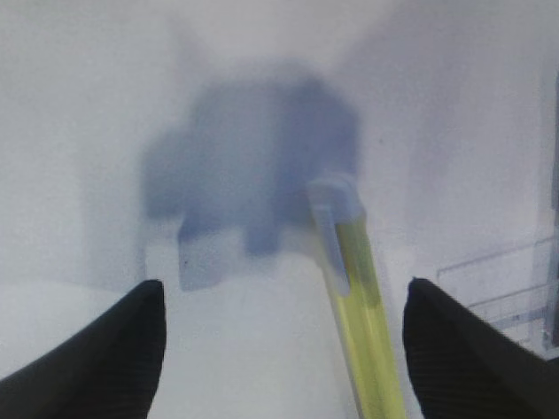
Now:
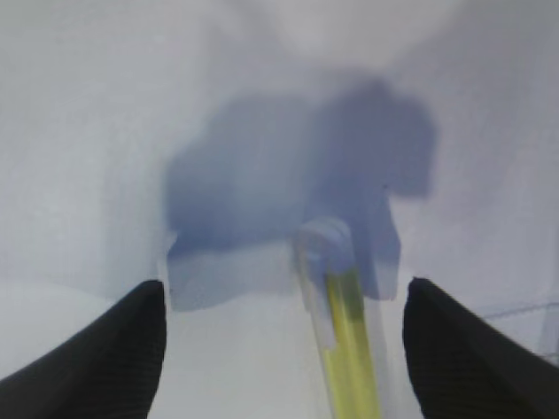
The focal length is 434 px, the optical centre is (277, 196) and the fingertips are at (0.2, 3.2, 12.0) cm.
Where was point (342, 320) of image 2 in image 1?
[354, 266]
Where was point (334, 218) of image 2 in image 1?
[337, 172]
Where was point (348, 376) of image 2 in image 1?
[362, 324]
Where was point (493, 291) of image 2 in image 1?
[487, 233]
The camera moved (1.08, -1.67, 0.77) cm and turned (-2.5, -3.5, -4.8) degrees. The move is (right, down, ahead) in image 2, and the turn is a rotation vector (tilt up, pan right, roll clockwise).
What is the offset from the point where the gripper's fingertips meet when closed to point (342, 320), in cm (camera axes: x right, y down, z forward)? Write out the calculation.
Match in image 1: (354, 266)
Lens distortion: small
Corrected for the turn = (354, 266) rotated by (2.5, 3.5, 4.8) degrees = (376, 255)
Disparity in y = 255 - 320 = -65 px
Pixels from centre = 255 - 196 = 59 px
Depth = (focal length * move down - pixels from centre * move ahead) / disparity = (434 * (-1.67) - 59 * 0.77) / (-65) = (-724.78 - 45.43) / (-65) = -770.21 / (-65) = 11.8 cm
Right of the camera = (x - centre x) * depth / focal length = (342 - 277) * 11.8 / 434 = 1.8 cm
Down from the camera = (y - centre y) * depth / focal length = (320 - 196) * 11.8 / 434 = 3.4 cm
From the fingertips = (right, down, depth) - fingertips = (1.8, 3.4, 11.8) - (0.2, 3.2, 12.0) = (1.6, 0.2, -0.2) cm
Between the fingers? yes
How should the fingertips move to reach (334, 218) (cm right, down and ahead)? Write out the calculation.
Match in image 1: (337, 172)
Lens distortion: small
Corrected for the turn = (337, 172) rotated by (2.5, 3.5, 4.8) degrees = (367, 159)
Disparity in y = 159 - 218 = -59 px
Pixels from centre = 159 - 196 = -37 px
Depth = (focal length * move down - pixels from centre * move ahead) / disparity = (434 * (-1.67) - (-37) * 0.77) / (-59) = (-724.78 - (-28.49)) / (-59) = -696.29 / (-59) = 11.8 cm
Right of the camera = (x - centre x) * depth / focal length = (334 - 277) * 11.8 / 434 = 1.5 cm
Down from the camera = (y - centre y) * depth / focal length = (218 - 196) * 11.8 / 434 = 0.6 cm
From the fingertips = (right, down, depth) - fingertips = (1.5, 0.6, 11.8) - (0.2, 3.2, 12.0) = (1.3, -2.6, -0.2) cm
Between the fingers? no
